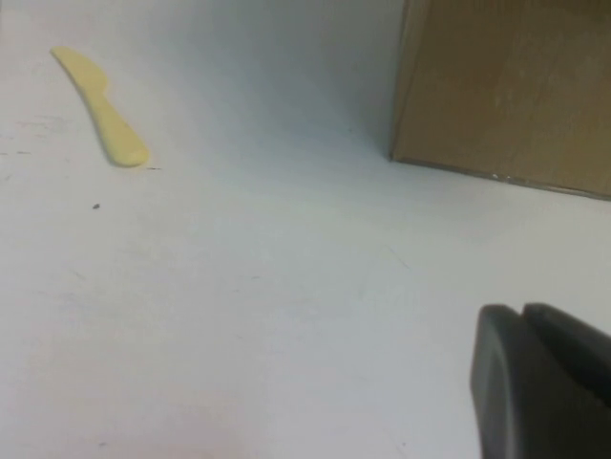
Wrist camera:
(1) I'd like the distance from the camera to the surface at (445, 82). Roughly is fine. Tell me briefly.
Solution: 0.33 m, roughly.
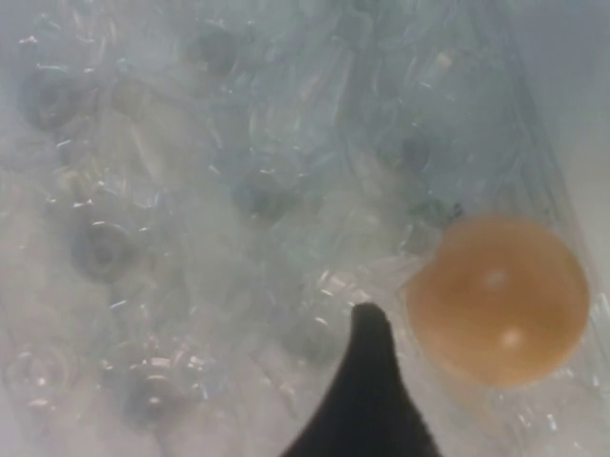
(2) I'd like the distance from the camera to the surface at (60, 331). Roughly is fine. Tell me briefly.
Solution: 0.18 m, roughly.
